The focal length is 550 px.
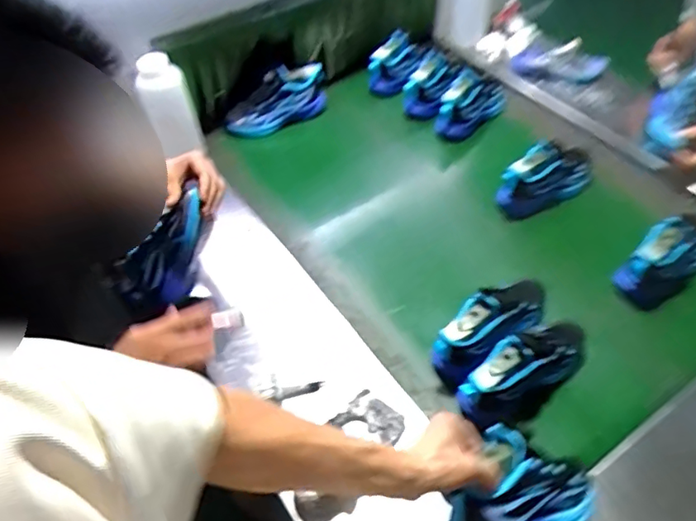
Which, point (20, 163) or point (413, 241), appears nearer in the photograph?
point (20, 163)

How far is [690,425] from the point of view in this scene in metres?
0.851

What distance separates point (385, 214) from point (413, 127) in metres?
0.254

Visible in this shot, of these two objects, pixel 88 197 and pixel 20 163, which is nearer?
pixel 20 163

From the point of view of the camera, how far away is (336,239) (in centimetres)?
133.0

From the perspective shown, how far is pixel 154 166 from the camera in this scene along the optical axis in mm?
1129

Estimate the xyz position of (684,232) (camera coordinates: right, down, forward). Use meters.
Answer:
(0.598, -0.049, 0.958)

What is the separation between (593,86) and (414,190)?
553mm

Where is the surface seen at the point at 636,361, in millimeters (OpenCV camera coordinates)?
(503, 177, 944)

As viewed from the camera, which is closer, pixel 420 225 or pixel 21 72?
pixel 21 72

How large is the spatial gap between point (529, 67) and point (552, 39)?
9.76 inches

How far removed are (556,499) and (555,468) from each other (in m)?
0.037

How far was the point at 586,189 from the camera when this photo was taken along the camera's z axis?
1.201 m

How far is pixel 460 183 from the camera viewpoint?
1.354 m

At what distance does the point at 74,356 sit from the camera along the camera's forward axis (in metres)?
0.290

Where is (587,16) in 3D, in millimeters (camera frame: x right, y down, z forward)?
(710, -724, 1604)

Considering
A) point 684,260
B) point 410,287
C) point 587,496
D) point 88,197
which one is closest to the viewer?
point 587,496

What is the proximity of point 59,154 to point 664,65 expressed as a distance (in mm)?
1366

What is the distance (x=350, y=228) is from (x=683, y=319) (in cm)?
73.3

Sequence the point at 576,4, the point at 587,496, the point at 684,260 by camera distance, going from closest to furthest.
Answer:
the point at 587,496 < the point at 684,260 < the point at 576,4

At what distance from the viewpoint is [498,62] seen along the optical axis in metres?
1.608

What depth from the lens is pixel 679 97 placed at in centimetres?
122.0

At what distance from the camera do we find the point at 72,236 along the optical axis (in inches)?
49.06
